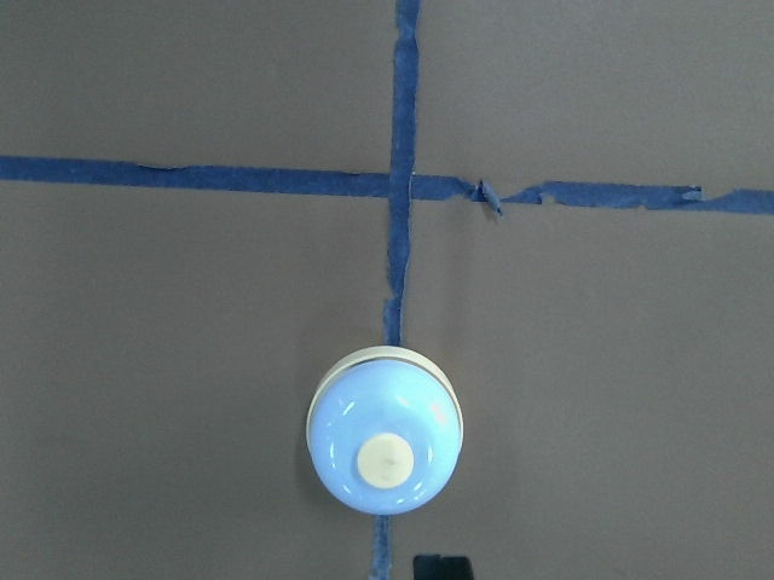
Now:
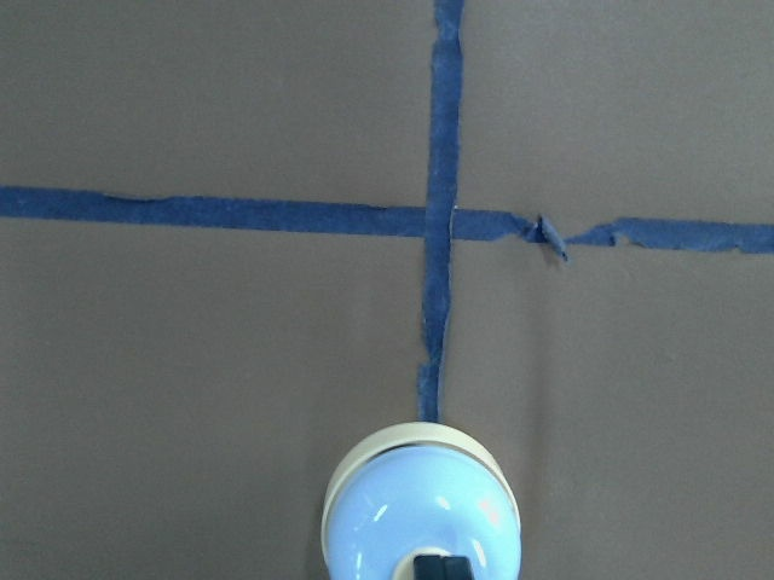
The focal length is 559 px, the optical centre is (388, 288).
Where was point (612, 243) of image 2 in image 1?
[539, 202]
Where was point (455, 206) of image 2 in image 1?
[413, 172]
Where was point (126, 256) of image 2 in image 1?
[154, 213]
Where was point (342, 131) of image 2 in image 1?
[323, 112]
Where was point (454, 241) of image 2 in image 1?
[412, 200]
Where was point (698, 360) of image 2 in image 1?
[611, 297]
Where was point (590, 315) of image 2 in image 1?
[522, 261]
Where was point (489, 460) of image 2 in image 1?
[439, 375]
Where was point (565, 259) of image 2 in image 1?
[500, 214]
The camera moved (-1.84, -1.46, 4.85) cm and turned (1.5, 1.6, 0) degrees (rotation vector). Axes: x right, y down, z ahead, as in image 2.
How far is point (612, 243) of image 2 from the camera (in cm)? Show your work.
In image 1: (539, 202)
Lens distortion: small
Without the rotation = (539, 202) rotated by (-1.5, -1.6, 0) degrees = (522, 217)
Disparity in x = 522 - 612 = -90 px
Pixels from centre = 522 - 388 = 134 px
Depth = (focal length · move right - pixels from centre · move ahead) / disparity = (559 · (-1.84) - 134 · 4.85) / (-90) = (-1028.56 - 649.9) / (-90) = -1678.46 / (-90) = 18.6 cm
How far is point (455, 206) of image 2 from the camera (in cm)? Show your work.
In image 1: (413, 172)
Lens distortion: small
Without the rotation = (413, 172) rotated by (-1.5, -1.6, 0) degrees = (397, 187)
Disparity in x = 397 - 455 = -58 px
Pixels from centre = 397 - 388 = 9 px
Depth = (focal length · move right - pixels from centre · move ahead) / disparity = (559 · (-1.84) - 9 · 4.85) / (-58) = (-1028.56 - 43.65) / (-58) = -1072.21 / (-58) = 18.5 cm
